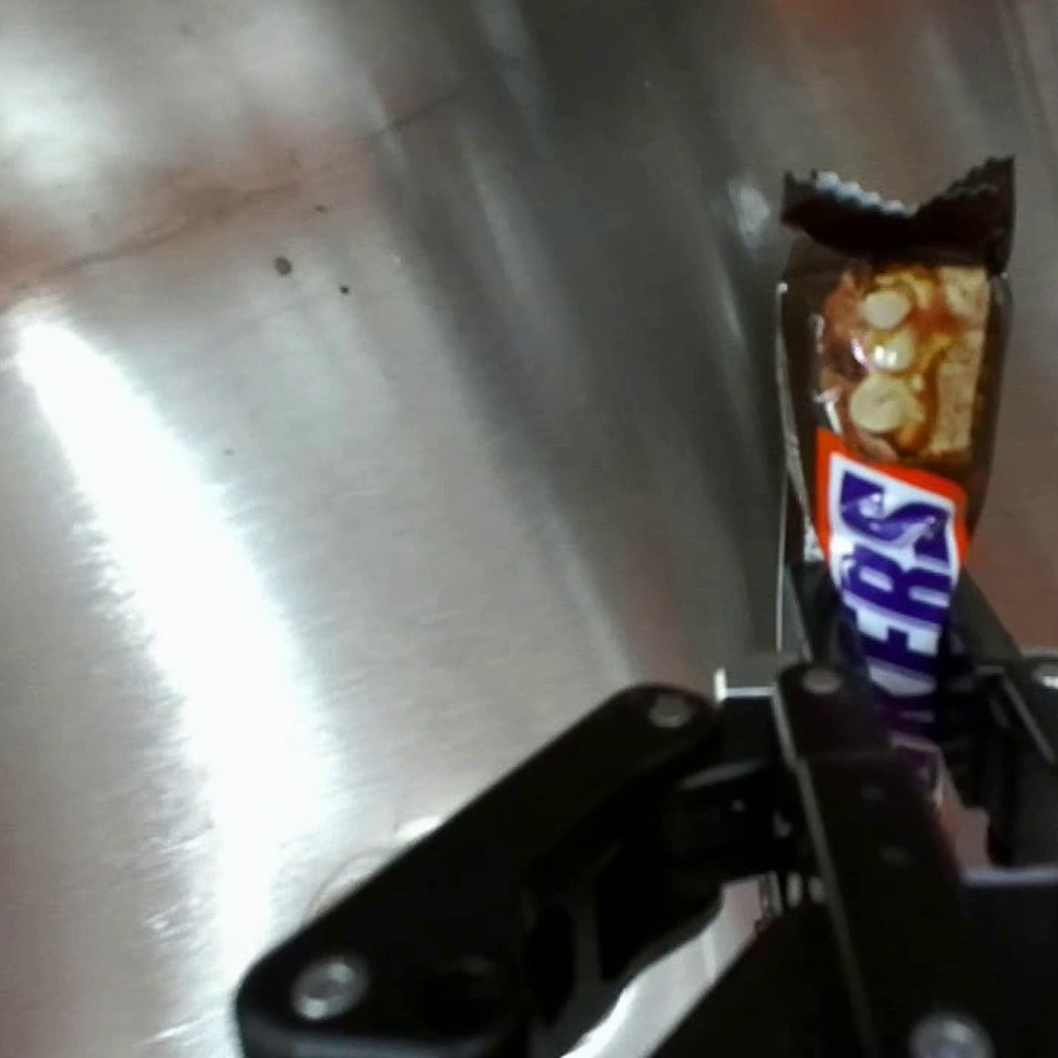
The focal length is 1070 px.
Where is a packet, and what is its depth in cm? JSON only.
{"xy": [891, 288], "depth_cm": 13.6}
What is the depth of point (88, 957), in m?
0.21
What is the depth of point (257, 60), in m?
0.17
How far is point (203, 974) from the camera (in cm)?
21.6
